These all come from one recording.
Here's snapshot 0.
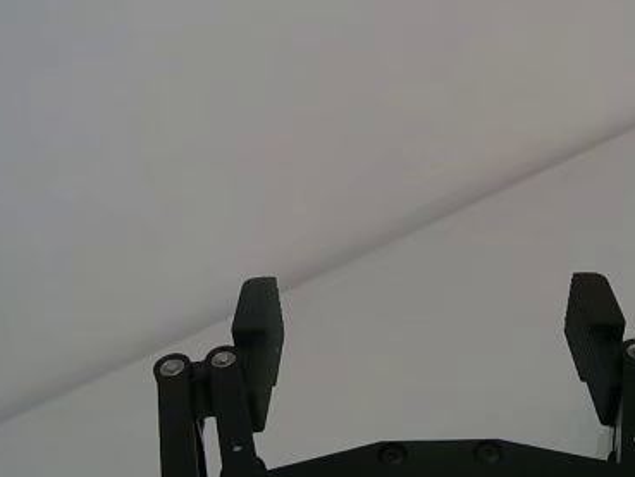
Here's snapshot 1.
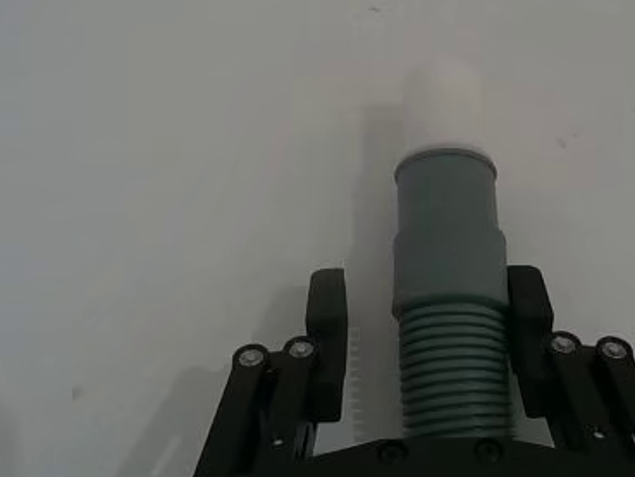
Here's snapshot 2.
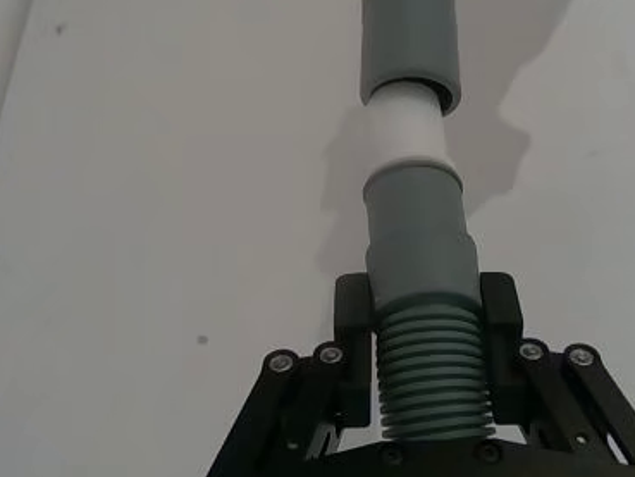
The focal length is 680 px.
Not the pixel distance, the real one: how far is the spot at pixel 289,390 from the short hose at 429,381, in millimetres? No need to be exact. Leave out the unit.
28
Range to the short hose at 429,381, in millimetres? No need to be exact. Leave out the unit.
137
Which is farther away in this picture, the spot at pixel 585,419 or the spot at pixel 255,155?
spot at pixel 255,155
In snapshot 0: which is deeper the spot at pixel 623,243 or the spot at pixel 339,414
spot at pixel 623,243
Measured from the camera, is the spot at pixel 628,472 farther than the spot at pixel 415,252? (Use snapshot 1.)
no
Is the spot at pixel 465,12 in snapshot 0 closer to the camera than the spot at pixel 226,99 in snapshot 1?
no
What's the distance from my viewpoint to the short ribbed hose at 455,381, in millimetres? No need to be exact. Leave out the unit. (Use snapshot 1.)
144
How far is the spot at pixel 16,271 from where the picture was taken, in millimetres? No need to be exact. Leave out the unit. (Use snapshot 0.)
366
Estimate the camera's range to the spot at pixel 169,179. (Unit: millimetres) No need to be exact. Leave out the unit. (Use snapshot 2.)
327
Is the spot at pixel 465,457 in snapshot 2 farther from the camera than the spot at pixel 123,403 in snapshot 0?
no
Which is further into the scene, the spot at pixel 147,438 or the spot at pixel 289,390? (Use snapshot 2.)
spot at pixel 147,438
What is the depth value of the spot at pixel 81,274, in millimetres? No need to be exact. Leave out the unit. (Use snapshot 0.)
378
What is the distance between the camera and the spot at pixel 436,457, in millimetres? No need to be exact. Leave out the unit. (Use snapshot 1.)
110
